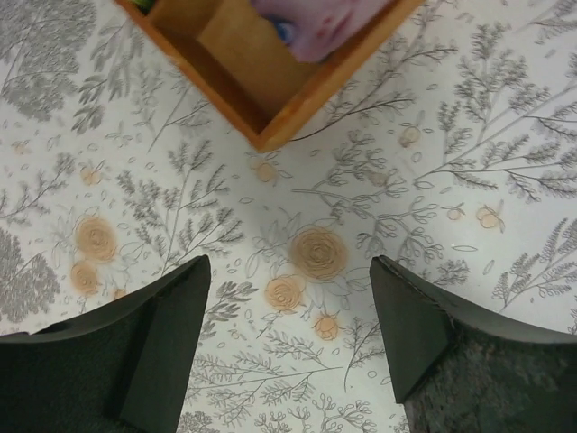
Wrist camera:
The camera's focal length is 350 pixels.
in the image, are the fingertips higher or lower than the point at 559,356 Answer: In the image, the fingertips appear higher than the point at 559,356.
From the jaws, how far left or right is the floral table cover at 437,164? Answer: Should be 8.7 centimeters right.
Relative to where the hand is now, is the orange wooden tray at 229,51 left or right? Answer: From what I can see, left.
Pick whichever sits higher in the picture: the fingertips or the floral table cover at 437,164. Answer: The floral table cover at 437,164 is higher in the picture.
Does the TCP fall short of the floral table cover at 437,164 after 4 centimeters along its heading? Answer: yes
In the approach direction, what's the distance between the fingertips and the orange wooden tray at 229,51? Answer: Estimated 13.9 centimeters.
